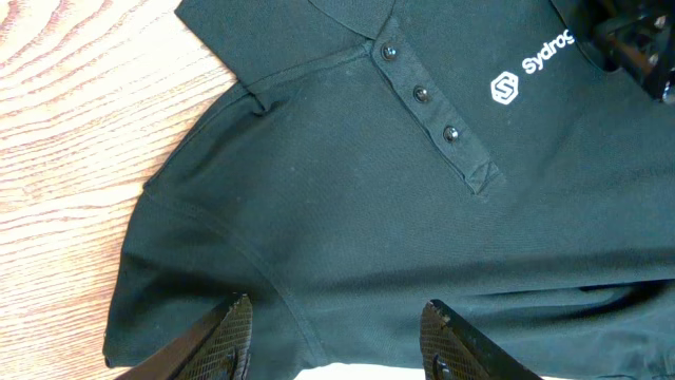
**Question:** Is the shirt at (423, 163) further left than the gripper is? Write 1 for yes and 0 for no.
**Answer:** 0

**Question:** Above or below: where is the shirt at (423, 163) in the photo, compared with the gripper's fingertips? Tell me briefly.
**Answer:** In the photo, the shirt at (423, 163) is above the gripper's fingertips.

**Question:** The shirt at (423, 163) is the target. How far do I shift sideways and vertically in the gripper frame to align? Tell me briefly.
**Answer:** Go 0.066 m right and 0.026 m down.

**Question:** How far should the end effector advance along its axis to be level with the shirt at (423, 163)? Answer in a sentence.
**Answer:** Depth-wise, along the approach, the shirt at (423, 163) lies in front of the fingers by 0.180 m.

